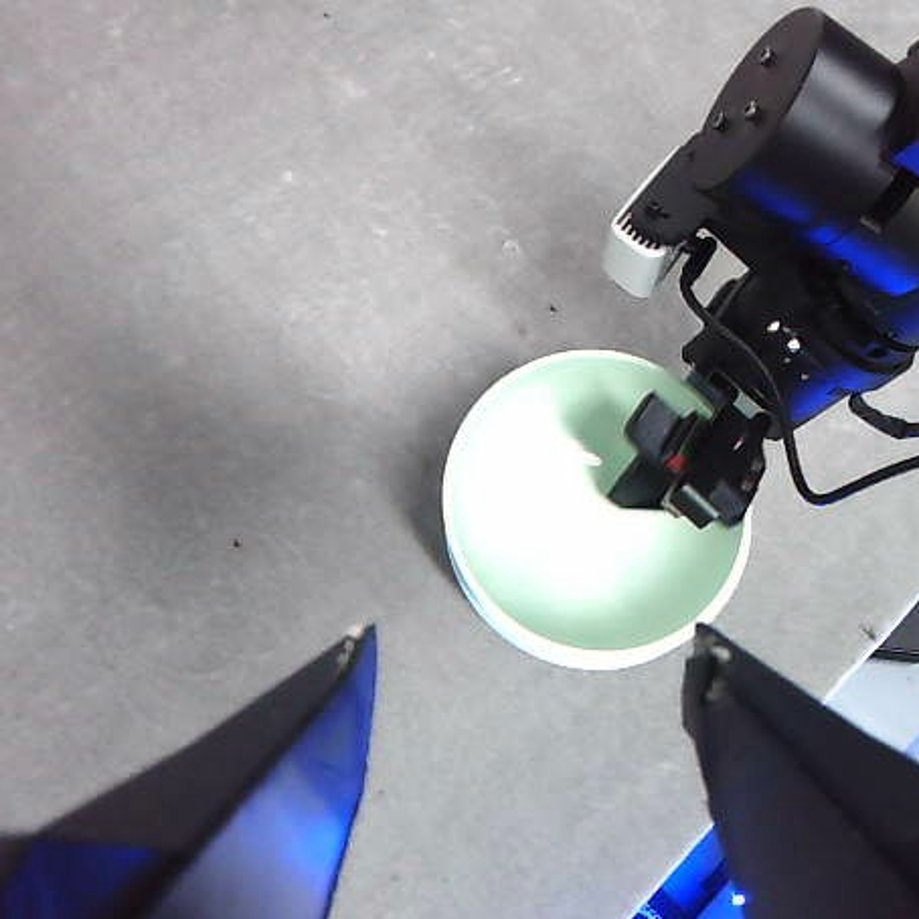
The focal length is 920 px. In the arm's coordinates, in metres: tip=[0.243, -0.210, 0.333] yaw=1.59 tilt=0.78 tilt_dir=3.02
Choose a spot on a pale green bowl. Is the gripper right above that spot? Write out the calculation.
Pale green bowl: at (588, 581)
Where the gripper would land: (447, 806)
Error right in the image ≈ 0.063 m
Error up in the image ≈ 0.097 m
Image right, in the arm's axes = (cos(yaw), sin(yaw)) = (cos(1.59), sin(1.59)) = (-0.019, 1.000)
Image up, in the arm's axes = (-sin(yaw), cos(yaw)) = (-1.000, -0.019)
Move = error right × image right + error up × image up = 0.063 × (-0.019, 1.000) + 0.097 × (-1.000, -0.019) = (-0.098, 0.061) m
New position = tip + move = (0.243, -0.210) + (-0.098, 0.061) = (0.145, -0.149) m
Distance to move = √((-0.098)² + 0.061²) = 0.115 m
Lined up (within 0.02 m)? 0.115 ≥ 0.02, so no
